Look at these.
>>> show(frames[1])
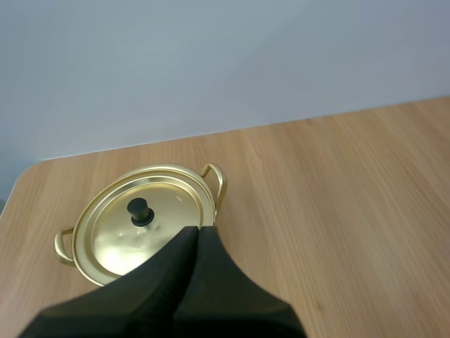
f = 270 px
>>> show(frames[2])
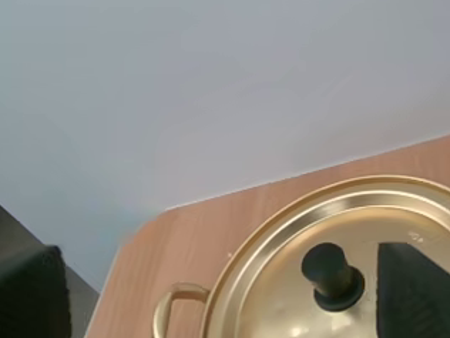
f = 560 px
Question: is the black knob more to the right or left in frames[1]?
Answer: left

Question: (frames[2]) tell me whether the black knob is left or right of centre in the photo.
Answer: right

